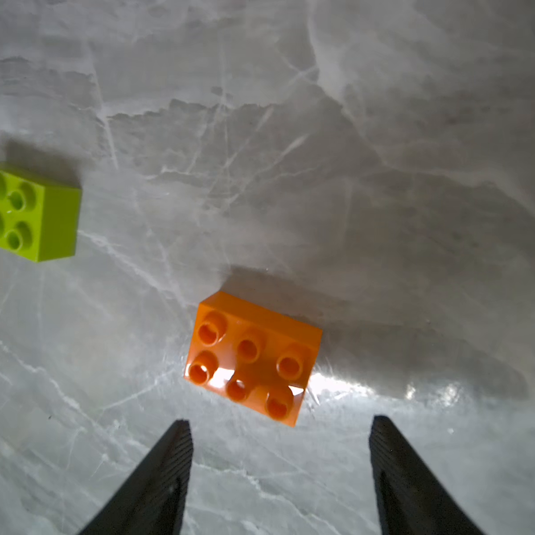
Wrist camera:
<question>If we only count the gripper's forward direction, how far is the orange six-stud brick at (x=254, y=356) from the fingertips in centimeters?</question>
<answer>2.2</answer>
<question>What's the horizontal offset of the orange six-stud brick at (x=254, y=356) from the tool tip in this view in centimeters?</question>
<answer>left 0.7</answer>
